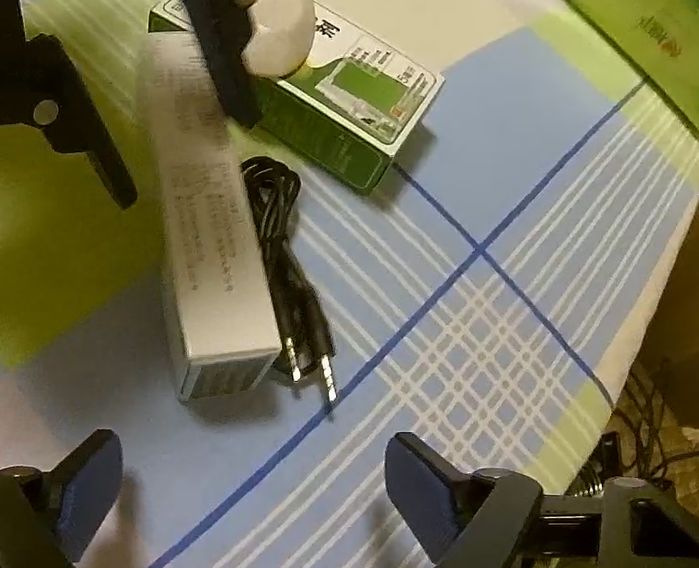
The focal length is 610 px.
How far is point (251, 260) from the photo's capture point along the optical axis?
17.4 cm

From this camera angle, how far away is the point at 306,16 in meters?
0.23

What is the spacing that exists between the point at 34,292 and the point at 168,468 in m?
0.07

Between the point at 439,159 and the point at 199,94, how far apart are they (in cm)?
12.1

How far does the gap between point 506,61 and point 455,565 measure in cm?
31.0

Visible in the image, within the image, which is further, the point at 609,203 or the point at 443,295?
the point at 609,203

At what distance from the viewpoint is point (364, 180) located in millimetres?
243

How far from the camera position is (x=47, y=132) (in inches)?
5.87

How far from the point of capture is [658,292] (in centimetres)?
29.3

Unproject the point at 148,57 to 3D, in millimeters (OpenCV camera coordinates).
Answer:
(-69, -81, 199)

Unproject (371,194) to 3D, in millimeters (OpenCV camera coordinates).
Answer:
(9, -37, 251)

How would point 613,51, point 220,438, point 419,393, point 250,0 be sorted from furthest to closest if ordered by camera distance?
point 613,51 > point 419,393 > point 220,438 > point 250,0

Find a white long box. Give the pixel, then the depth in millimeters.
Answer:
[209, 229], 174 millimeters

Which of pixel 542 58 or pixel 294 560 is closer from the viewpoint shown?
pixel 294 560

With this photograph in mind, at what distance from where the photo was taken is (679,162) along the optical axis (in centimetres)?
35.0

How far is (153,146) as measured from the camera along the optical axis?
18.2cm

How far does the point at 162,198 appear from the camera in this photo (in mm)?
175
